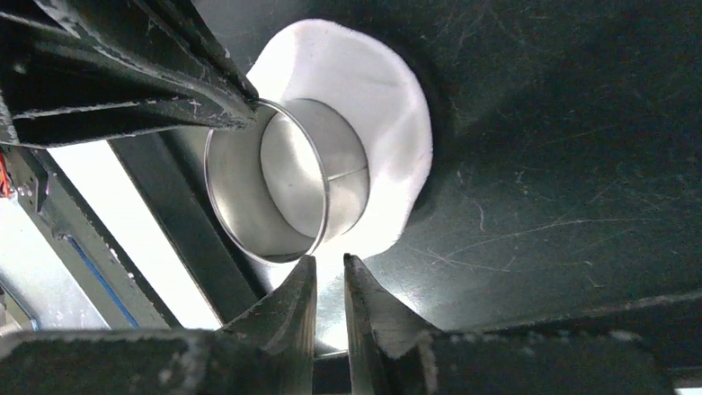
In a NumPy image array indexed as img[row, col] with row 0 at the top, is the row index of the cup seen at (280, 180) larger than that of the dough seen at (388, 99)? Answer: Yes.
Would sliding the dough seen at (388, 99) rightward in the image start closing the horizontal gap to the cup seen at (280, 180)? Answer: No.
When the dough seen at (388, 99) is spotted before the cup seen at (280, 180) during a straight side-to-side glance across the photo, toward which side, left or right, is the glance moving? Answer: Left.
